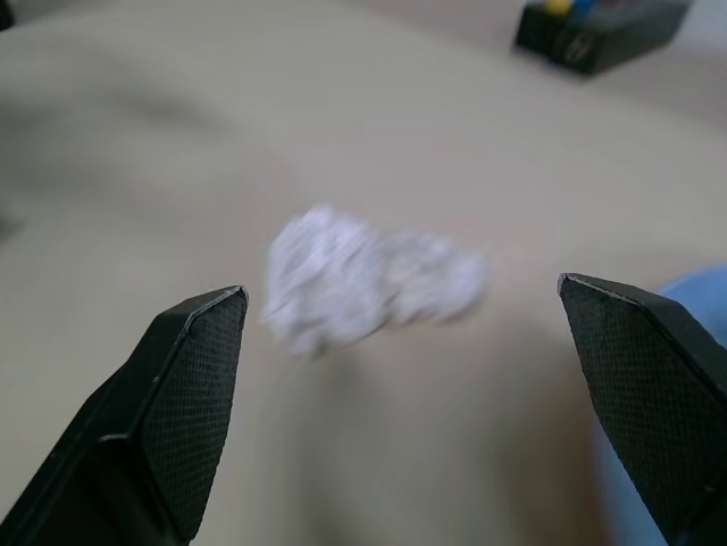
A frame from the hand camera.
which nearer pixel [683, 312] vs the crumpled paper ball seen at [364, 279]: pixel [683, 312]
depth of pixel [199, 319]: 7.5 cm
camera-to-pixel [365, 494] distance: 12.3 cm
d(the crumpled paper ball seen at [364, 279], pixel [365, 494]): 7.8 cm
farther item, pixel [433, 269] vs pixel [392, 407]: pixel [433, 269]
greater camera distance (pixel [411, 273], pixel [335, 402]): pixel [411, 273]
